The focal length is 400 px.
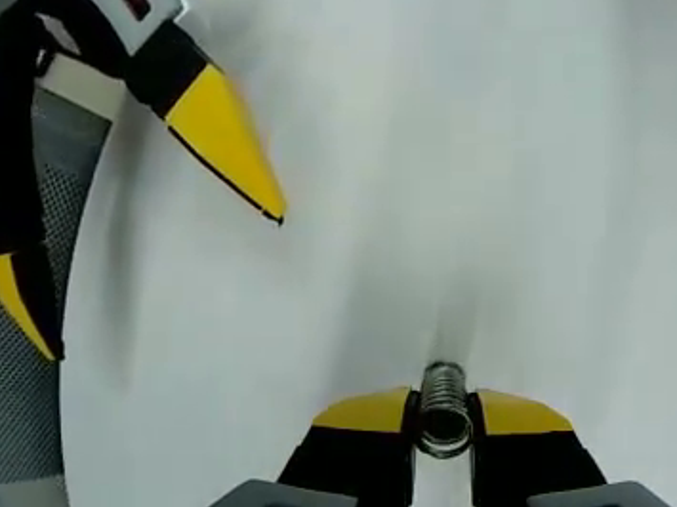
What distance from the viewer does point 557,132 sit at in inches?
6.03

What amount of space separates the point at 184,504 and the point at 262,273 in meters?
0.14

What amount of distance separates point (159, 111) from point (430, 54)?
0.13 meters

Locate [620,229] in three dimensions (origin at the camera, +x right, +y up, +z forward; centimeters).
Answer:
(11.9, 0.8, 14.1)

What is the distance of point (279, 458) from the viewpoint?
165 mm

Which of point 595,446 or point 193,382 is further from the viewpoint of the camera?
point 193,382

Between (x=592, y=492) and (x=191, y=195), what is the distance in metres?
0.20

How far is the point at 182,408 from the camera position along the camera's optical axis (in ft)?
0.59

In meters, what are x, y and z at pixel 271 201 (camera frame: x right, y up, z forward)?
(-0.020, 0.015, 0.116)

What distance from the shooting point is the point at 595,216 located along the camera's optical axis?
5.69 inches

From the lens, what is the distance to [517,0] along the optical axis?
6.53 inches

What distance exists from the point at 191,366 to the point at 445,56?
19.2 centimetres

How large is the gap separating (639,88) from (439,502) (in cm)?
21.8

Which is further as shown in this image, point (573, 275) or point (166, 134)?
point (166, 134)

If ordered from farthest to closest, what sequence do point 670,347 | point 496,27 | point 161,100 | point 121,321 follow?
point 121,321, point 496,27, point 670,347, point 161,100

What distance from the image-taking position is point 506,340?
0.15 meters

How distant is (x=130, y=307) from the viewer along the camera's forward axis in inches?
7.68

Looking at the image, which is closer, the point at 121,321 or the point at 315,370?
the point at 315,370

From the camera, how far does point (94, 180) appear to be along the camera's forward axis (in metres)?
0.22

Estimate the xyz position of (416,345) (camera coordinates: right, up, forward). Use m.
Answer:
(0.030, -0.037, 0.157)

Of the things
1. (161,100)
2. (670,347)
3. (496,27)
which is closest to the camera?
(161,100)

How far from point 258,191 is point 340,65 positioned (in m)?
0.10

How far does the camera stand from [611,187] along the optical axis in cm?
14.4
